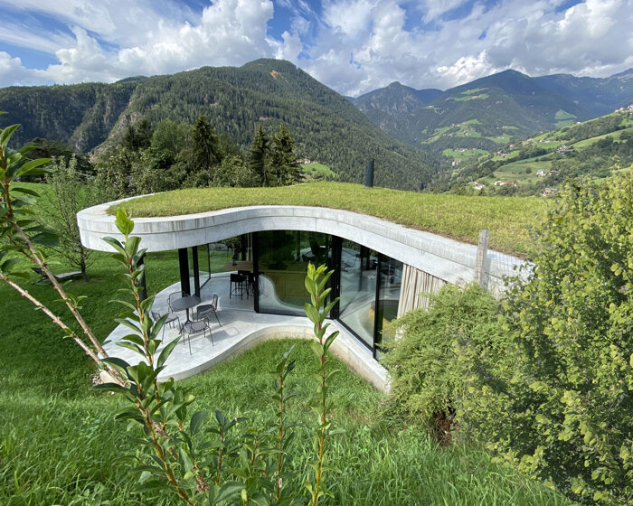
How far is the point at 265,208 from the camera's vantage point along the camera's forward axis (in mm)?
9453

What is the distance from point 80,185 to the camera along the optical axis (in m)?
13.9

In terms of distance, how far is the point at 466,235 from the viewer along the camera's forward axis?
19.3 ft

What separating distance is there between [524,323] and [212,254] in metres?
11.5

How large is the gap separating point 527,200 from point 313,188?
313 inches

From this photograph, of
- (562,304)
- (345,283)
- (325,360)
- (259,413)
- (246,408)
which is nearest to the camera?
(325,360)

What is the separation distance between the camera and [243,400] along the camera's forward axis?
19.9 ft

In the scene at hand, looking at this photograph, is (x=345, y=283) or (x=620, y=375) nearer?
(x=620, y=375)

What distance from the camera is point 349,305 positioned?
9.15m

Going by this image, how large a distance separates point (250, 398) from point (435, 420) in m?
3.58

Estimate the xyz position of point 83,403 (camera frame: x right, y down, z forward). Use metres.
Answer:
(-3.07, 1.98, 4.10)

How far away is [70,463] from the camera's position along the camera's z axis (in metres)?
2.20

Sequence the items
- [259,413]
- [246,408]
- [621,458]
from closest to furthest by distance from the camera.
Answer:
1. [621,458]
2. [259,413]
3. [246,408]

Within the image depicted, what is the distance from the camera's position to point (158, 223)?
7.69m

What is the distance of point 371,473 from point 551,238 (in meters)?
2.34

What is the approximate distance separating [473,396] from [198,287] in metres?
10.5

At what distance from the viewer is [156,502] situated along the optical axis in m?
1.89

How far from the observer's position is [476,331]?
12.2 ft

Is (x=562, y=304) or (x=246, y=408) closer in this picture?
(x=562, y=304)

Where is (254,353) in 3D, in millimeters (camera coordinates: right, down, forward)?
(-1759, 2863, 8844)

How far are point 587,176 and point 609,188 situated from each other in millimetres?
199

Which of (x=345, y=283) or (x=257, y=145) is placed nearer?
(x=345, y=283)

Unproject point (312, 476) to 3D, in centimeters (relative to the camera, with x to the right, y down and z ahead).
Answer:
(-3, 168, 234)
